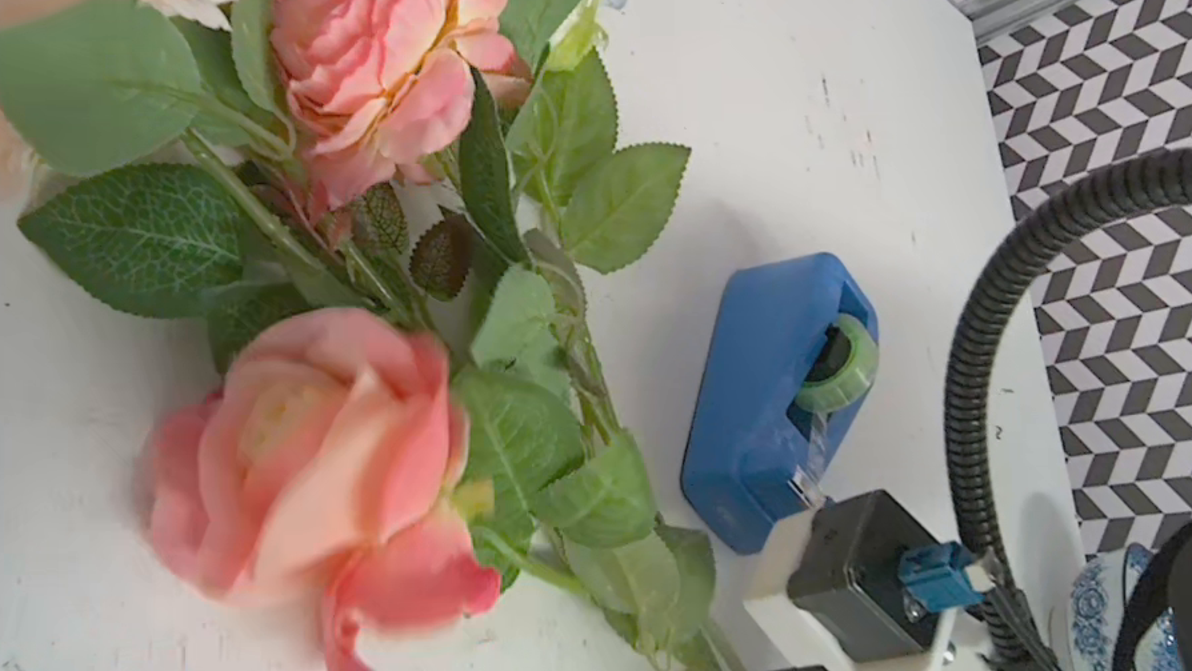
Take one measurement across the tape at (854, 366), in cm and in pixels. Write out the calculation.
Physical size ≈ 3.8 cm
Opposite edges: (822, 415), (863, 327)
Apparent size = √((863 − 822)² + (415 − 327)²) = 97 px
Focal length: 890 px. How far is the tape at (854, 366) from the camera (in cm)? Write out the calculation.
Depth = focal length × physical size ÷ apparent size = 890 × 3.8 ÷ 97 = 34.9 cm
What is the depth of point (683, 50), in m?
0.460
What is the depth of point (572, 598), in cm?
30.2
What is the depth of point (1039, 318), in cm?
77.6
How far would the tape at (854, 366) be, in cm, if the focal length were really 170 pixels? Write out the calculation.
Depth = focal length × physical size ÷ apparent size = 170 × 3.8 ÷ 97 = 6.7 cm
